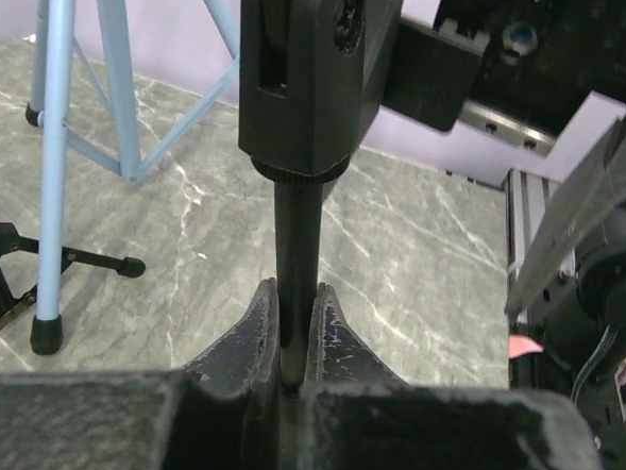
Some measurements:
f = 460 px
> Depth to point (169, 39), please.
25.5 in.
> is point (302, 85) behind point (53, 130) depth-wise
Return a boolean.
False
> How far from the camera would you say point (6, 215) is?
16.0 in.
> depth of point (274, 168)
3.7 in.
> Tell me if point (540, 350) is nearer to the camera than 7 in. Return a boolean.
False
